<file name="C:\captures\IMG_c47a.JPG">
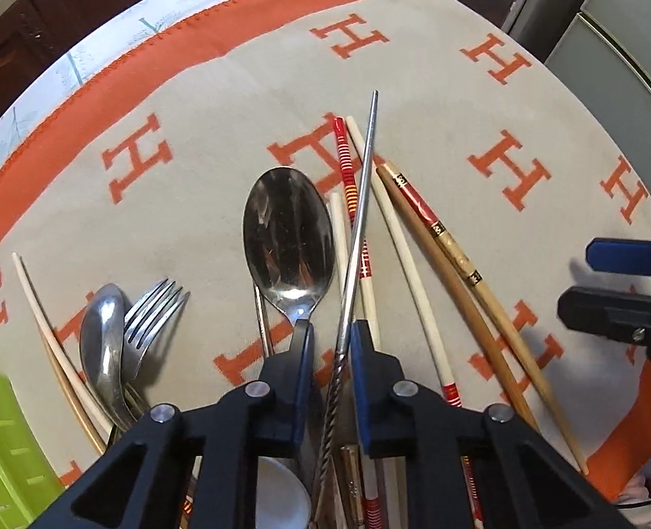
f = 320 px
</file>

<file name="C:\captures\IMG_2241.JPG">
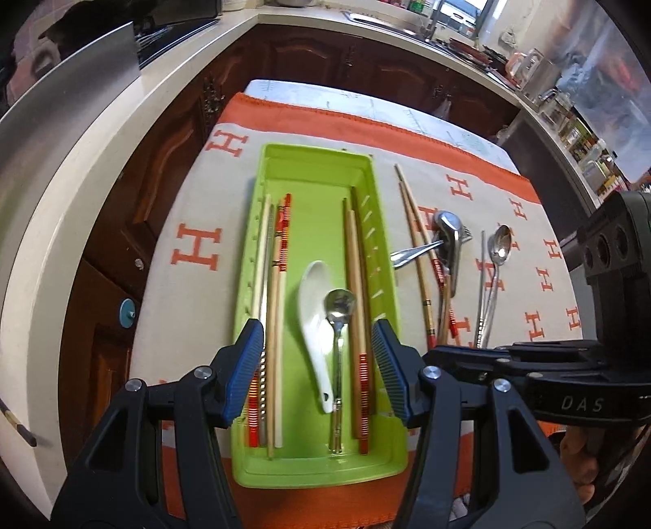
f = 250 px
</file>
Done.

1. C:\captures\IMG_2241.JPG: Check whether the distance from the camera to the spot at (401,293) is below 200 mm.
no
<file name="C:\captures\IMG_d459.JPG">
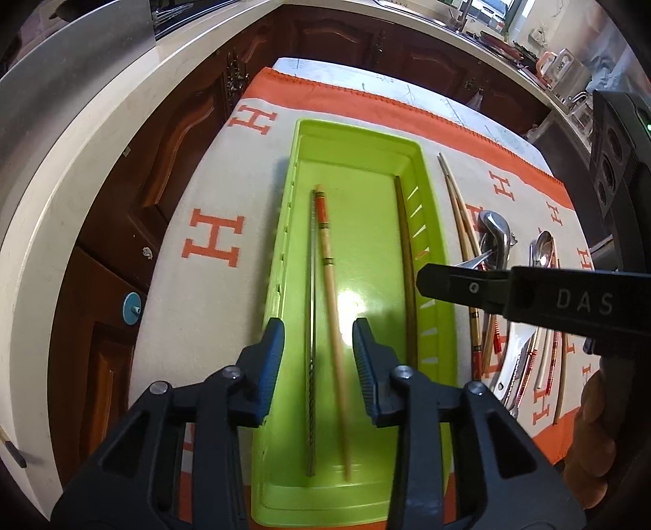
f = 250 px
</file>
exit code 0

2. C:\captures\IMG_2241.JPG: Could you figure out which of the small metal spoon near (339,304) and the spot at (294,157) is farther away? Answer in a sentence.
Between the small metal spoon near (339,304) and the spot at (294,157), the object deeper in the scene is the spot at (294,157).
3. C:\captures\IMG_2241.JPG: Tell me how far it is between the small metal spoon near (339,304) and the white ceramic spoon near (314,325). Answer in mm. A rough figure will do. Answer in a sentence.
A string stretched from the small metal spoon near (339,304) to the white ceramic spoon near (314,325) would measure 27 mm.
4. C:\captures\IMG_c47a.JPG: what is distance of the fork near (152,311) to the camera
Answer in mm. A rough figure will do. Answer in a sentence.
The distance from the camera to the fork near (152,311) is 134 mm.
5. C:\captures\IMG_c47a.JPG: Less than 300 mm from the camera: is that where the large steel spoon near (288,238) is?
yes
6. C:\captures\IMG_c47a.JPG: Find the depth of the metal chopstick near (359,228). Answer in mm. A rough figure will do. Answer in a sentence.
The metal chopstick near (359,228) is at a depth of 148 mm.
